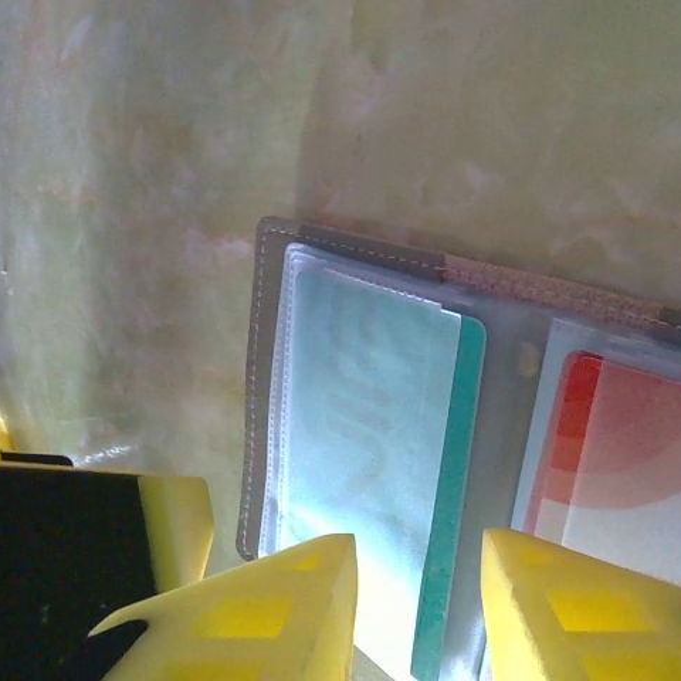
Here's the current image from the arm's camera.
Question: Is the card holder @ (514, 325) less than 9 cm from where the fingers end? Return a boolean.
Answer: True

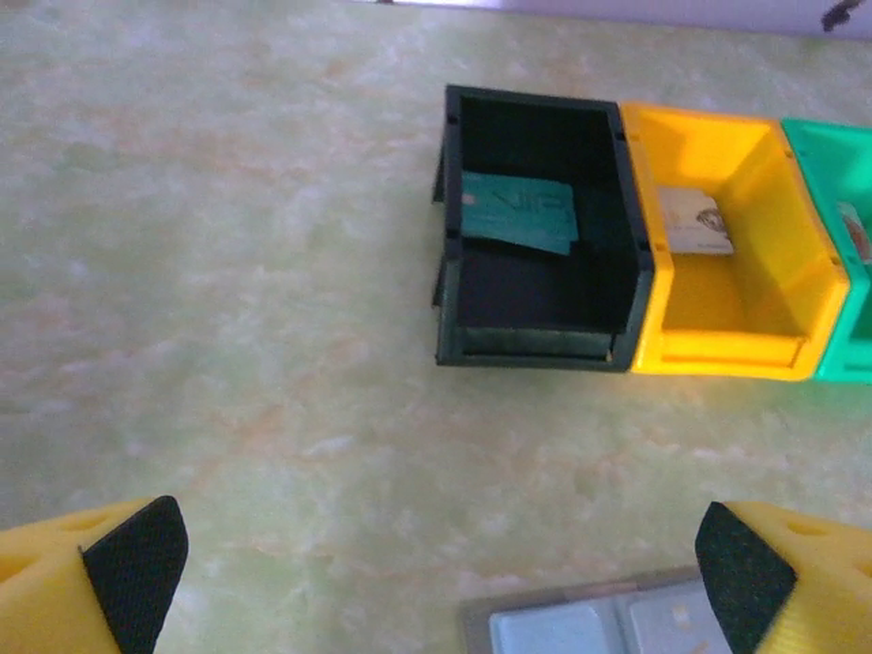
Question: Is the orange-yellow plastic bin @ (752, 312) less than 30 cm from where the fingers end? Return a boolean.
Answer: False

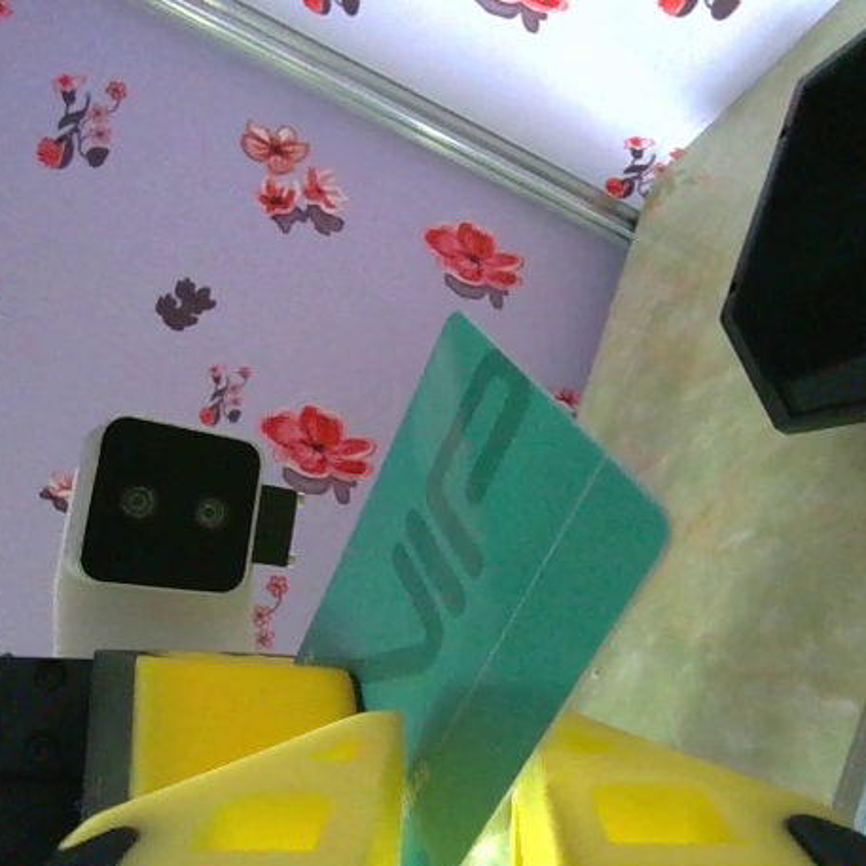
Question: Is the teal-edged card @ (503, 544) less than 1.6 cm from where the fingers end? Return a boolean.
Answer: False

